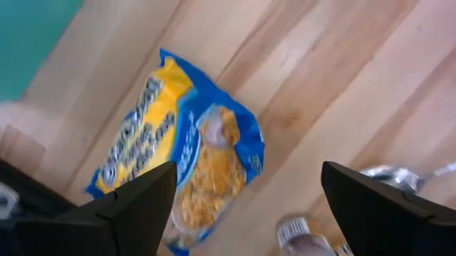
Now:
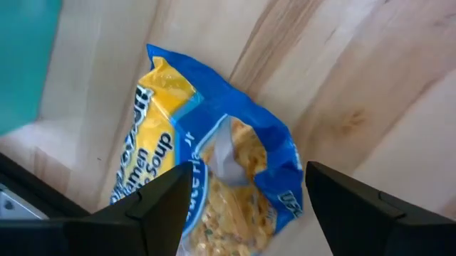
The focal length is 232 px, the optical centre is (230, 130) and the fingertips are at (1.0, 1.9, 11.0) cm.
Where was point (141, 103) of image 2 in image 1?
[151, 89]
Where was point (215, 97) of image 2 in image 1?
[209, 91]
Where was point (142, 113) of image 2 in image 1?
[152, 95]
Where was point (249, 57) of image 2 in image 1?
[231, 69]
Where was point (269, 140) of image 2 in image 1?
[243, 124]
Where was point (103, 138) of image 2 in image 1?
[93, 120]
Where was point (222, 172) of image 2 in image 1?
[214, 139]
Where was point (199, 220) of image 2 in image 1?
[188, 180]
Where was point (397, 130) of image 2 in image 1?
[317, 124]
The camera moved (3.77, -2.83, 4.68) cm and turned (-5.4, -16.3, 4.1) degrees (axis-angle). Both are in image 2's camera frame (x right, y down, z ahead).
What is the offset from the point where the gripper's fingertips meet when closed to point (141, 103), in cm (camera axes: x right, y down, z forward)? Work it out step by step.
Same point in image 1: (151, 89)
Lens distortion: small
Corrected for the turn = (151, 89) rotated by (5.4, 16.3, -4.1) degrees = (216, 72)
Shift in x = 216 − 141 = 75 px
Pixels from centre = 216 − 230 = -14 px
Depth = (focal length × move right − pixels from centre × move ahead) / shift = (232 × 3.77 − (-14) × 4.68) / 75 = (874.64 − (-65.52)) / 75 = 940.16 / 75 = 12.5 cm
Right of the camera = (x − centre x) × depth / focal length = (141 − 230) × 12.5 / 232 = -4.8 cm
Down from the camera = (y − centre y) × depth / focal length = (103 − 130) × 12.5 / 232 = -1.5 cm
Offset = (right, down, depth) − fingertips = (-4.8, -1.5, 12.5) − (1.0, 1.9, 11.0) = (-5.8, -3.4, 1.5) cm
Between the fingers? no
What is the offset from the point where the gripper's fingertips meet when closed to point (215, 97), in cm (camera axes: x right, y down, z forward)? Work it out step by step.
Same point in image 1: (209, 91)
Lens distortion: small
Corrected for the turn = (209, 91) rotated by (5.4, 16.3, -4.1) degrees = (272, 67)
Shift in x = 272 − 215 = 57 px
Pixels from centre = 272 − 230 = 42 px
Depth = (focal length × move right − pixels from centre × move ahead) / shift = (232 × 3.77 − 42 × 4.68) / 57 = (874.64 − 196.56) / 57 = 678.08 / 57 = 11.9 cm
Right of the camera = (x − centre x) × depth / focal length = (215 − 230) × 11.9 / 232 = -0.8 cm
Down from the camera = (y − centre y) × depth / focal length = (97 − 130) × 11.9 / 232 = -1.7 cm
Offset = (right, down, depth) − fingertips = (-0.8, -1.7, 11.9) − (1.0, 1.9, 11.0) = (-1.8, -3.6, 0.9) cm
Between the fingers? no
